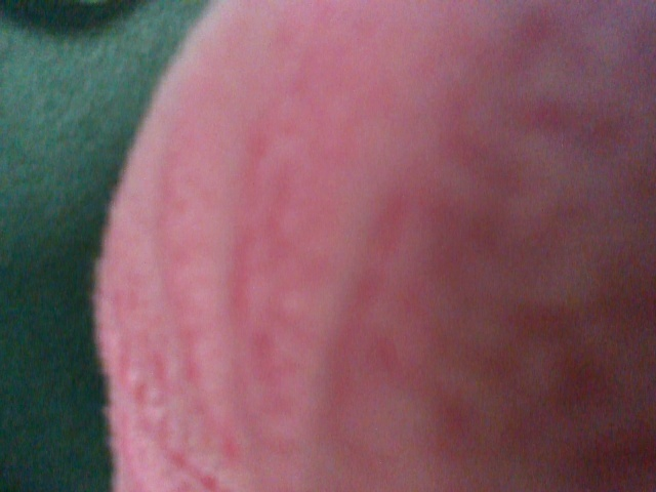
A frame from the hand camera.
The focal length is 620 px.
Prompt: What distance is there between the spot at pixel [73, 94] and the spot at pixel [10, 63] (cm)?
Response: 1.1 cm.

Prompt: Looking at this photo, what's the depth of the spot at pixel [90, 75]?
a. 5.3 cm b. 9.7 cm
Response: b

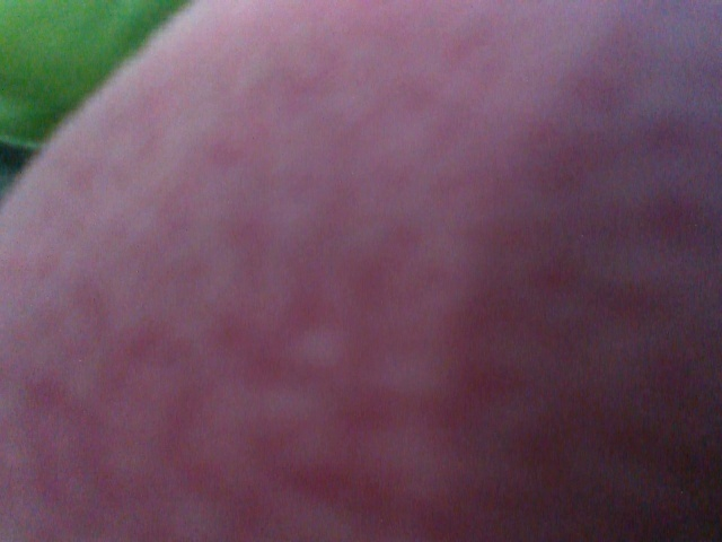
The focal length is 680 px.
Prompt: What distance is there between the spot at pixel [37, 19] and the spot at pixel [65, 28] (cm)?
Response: 0.3 cm.

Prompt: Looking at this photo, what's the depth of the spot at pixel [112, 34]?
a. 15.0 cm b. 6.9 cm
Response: b

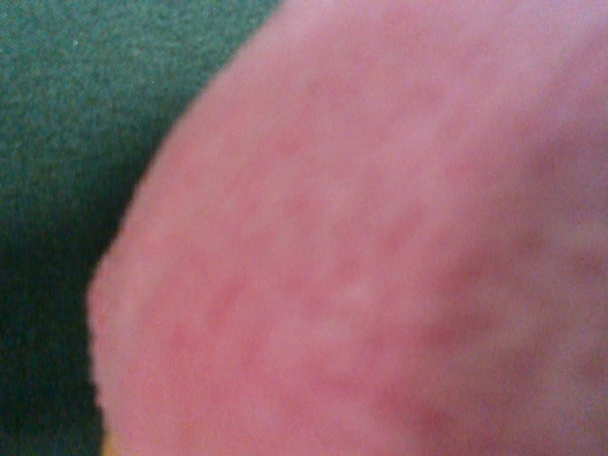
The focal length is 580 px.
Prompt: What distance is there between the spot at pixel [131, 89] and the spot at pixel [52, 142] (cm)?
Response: 1.8 cm.

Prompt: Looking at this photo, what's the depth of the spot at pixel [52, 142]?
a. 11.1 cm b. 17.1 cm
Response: a

